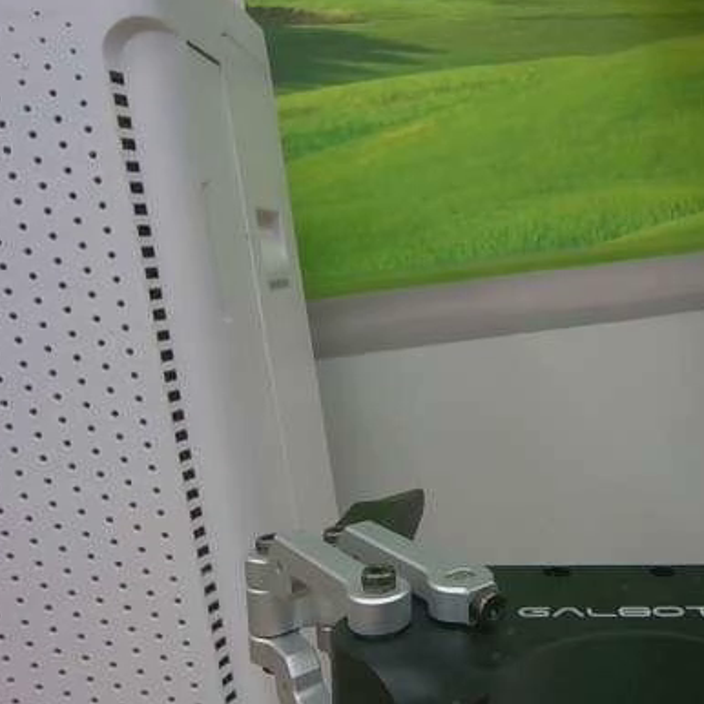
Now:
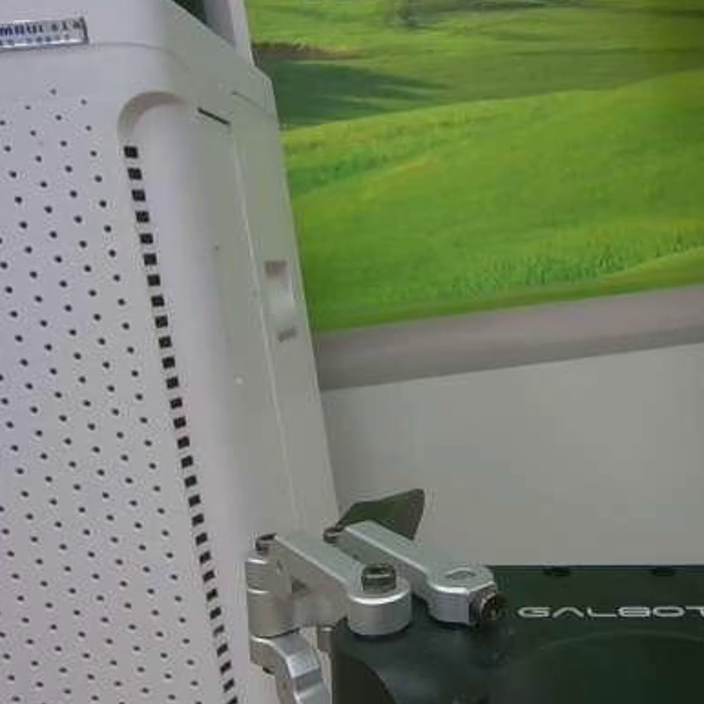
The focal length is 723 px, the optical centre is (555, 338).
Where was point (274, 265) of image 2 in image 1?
[266, 214]
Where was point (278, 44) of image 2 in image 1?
[272, 8]
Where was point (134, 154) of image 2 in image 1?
[119, 79]
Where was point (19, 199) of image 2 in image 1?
[2, 124]
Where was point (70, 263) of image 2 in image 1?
[55, 190]
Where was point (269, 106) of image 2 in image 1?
[261, 55]
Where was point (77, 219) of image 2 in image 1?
[62, 145]
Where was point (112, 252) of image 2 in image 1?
[97, 179]
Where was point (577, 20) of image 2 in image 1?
out of view
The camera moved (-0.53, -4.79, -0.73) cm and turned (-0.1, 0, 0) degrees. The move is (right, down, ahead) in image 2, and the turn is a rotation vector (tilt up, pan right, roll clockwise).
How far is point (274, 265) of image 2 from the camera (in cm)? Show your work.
Match in image 1: (266, 214)
Lens distortion: small
With the camera's turn undone = (266, 214) rotated by (0.1, 0, 0) degrees = (266, 213)
Shift in y = 213 - 265 = -52 px
Pixels from centre = 213 - 338 = -125 px
Depth = (focal length * move down - pixels from centre * move ahead) / shift = (723 * (-4.79) - (-125) * (-0.73)) / (-52) = (-3463.17 - 91.25) / (-52) = -3554.42 / (-52) = 68.4 cm
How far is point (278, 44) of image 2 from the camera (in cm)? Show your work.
Match in image 1: (272, 8)
Lens distortion: small
With the camera's turn undone = (272, 8) rotated by (0.1, 0, 0) degrees = (272, 6)
Shift in y = 6 - 44 = -38 px
Pixels from centre = 6 - 338 = -332 px
Depth = (focal length * move down - pixels from centre * move ahead) / shift = (723 * (-4.79) - (-332) * (-0.73)) / (-38) = (-3463.17 - 242.36) / (-38) = -3705.53 / (-38) = 97.5 cm
